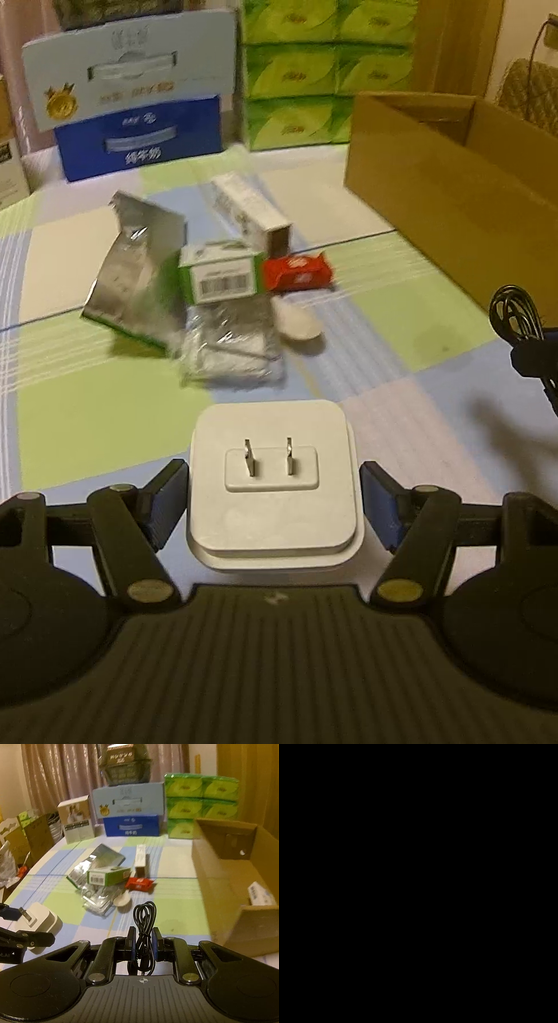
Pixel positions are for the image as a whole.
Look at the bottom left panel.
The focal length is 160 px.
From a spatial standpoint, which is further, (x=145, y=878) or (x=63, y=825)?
(x=63, y=825)

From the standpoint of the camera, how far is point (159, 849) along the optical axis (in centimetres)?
51.8

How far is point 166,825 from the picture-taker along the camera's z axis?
644mm

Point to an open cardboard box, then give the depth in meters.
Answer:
[219,881], 0.211 meters

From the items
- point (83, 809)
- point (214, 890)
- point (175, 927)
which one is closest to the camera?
point (214, 890)

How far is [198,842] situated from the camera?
1.108 feet

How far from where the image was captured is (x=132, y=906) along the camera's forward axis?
336 millimetres

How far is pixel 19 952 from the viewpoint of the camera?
10.8cm

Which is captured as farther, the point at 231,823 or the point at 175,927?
the point at 231,823

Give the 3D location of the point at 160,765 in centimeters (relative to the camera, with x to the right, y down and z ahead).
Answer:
(17.9, -106.5, 115.2)

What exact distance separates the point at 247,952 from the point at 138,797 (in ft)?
1.809

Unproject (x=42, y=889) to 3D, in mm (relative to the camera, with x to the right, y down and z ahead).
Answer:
(-287, 14, 416)

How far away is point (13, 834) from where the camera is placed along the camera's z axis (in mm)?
930

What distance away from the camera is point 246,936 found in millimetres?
165

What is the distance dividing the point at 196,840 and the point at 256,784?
582mm

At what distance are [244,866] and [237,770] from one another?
49.9 cm

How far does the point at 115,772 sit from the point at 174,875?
0.422m

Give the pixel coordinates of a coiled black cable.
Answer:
(145,916)

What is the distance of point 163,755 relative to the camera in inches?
42.43
